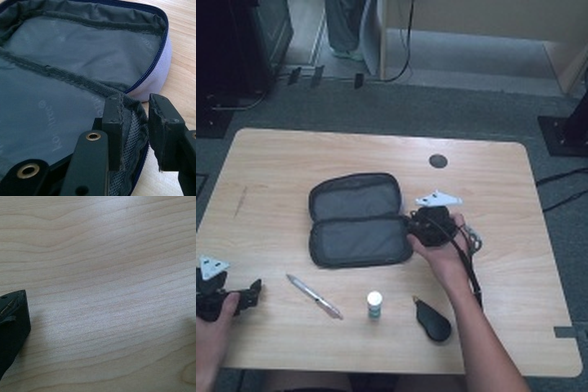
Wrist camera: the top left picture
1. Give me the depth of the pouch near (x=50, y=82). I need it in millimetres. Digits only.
183
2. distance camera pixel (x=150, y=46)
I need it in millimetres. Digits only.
198
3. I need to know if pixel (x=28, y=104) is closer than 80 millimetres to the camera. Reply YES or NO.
NO
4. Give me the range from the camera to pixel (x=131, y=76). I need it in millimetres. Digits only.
180
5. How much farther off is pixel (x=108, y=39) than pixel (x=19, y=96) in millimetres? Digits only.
40
